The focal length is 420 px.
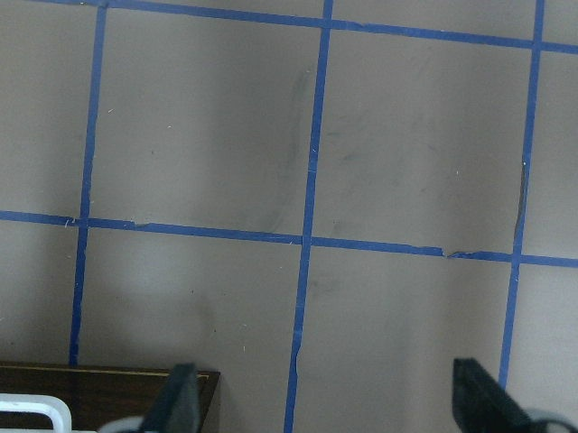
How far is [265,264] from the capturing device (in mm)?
466

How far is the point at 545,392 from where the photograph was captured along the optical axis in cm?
48.2

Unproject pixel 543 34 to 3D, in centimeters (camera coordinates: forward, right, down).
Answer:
(46.5, 28.3, -20.5)

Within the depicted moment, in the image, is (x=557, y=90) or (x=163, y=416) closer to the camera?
(x=163, y=416)

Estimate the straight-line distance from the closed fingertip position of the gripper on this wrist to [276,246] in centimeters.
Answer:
30.7

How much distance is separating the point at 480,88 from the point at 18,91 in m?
0.505

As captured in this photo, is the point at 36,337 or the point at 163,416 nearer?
the point at 163,416

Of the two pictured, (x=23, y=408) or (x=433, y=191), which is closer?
(x=23, y=408)

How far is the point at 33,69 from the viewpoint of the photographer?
449mm

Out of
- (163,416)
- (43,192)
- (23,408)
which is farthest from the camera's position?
(43,192)

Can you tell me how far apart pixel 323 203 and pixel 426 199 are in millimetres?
115

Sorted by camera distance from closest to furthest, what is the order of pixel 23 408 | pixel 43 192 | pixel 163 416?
pixel 163 416
pixel 23 408
pixel 43 192

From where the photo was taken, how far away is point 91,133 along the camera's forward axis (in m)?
0.454

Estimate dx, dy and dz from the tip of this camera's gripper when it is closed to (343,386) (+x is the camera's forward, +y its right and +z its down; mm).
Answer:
(314, 48, 133)

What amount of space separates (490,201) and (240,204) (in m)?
0.280

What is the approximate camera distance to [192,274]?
46.4 cm

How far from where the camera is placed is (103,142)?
0.455m

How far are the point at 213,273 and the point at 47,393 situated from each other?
7.80 inches

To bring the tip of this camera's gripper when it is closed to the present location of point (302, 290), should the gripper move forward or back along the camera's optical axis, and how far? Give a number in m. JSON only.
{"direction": "forward", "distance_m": 0.308}

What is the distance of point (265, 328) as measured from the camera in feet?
1.537

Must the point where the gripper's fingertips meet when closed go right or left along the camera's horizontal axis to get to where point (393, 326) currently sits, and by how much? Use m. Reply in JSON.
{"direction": "right", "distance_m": 0.104}

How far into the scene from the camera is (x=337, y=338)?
18.57 inches

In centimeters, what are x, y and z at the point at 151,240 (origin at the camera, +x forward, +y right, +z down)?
(46.1, -15.3, 2.4)

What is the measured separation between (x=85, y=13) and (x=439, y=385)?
56.8cm

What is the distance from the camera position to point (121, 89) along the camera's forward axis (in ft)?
1.487

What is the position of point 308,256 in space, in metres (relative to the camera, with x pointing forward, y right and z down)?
(0.467, 0.020, 0.043)

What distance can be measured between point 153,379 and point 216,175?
0.756 feet
